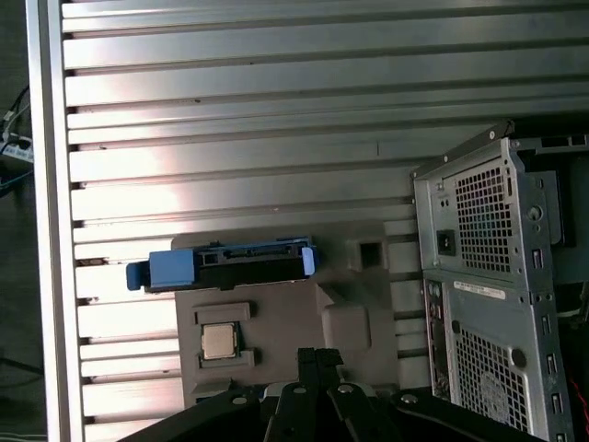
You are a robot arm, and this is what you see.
Let me know the depth of point [553, 180]. (Unit: centimeters) Tell me briefly.
21.3 centimetres, roughly.
If you measured straight from point [573, 254] to point [550, 346] with a ruler, what would you get (centimeters)? Tell me briefly.
Looks like 6.0 centimetres.
Depth comparison between point [212, 75] and point [329, 331]: which is farther? Answer in a sentence.
Point [212, 75] is the farther one.
